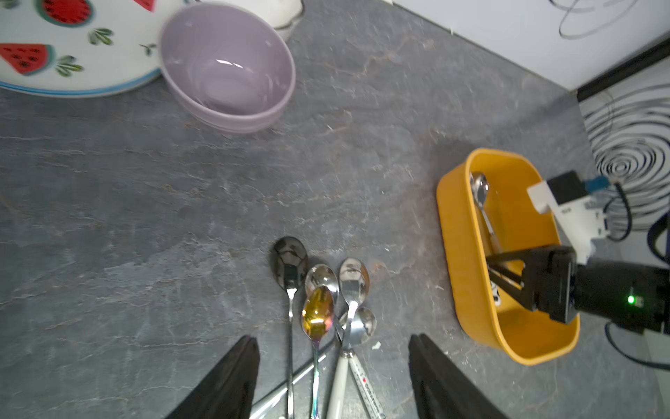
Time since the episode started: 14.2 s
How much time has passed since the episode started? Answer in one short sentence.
14.2 seconds have passed since the episode started.
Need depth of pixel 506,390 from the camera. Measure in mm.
319 mm
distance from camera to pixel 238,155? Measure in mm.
258 mm
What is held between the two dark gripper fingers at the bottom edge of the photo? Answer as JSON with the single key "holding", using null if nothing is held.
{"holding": null}
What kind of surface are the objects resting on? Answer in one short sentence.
They are resting on a dark grey, mottled surface.
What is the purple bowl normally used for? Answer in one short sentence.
It is normally used for holding or serving food.
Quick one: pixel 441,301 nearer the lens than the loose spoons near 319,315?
Nope
